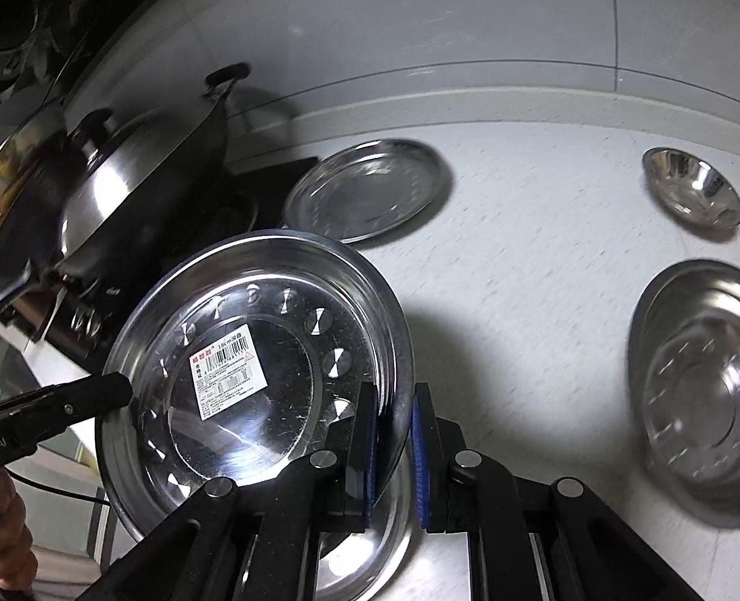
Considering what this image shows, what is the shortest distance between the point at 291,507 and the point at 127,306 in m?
0.508

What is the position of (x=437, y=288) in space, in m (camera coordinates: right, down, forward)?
(0.055, -0.010, 0.274)

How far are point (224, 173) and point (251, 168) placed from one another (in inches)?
5.55

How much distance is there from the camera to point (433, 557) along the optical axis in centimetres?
16.1

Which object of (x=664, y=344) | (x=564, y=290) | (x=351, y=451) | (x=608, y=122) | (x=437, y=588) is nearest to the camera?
(x=351, y=451)

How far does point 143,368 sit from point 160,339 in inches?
0.84

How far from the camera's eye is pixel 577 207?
0.276m

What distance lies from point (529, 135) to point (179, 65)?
1.918 feet

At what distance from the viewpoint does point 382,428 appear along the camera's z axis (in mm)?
119

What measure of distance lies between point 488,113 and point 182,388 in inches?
18.29

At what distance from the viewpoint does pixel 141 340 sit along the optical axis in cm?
17.3

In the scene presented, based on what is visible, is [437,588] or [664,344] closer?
[437,588]

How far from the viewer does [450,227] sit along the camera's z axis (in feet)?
1.013

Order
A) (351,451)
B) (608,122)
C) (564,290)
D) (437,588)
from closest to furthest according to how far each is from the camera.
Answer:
(351,451) < (437,588) < (564,290) < (608,122)

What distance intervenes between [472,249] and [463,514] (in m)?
0.250

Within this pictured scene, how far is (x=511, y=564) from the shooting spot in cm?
4.3

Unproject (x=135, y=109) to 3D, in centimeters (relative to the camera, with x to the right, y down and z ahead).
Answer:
(-51.2, -41.3, 51.2)

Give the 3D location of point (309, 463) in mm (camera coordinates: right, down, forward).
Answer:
(-16, 42, 80)

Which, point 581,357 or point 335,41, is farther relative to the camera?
point 335,41

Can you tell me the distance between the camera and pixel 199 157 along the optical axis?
0.999 feet

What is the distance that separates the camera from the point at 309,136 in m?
0.506

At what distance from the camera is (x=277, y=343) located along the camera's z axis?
0.166 metres

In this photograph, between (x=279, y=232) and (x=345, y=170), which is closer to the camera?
(x=279, y=232)
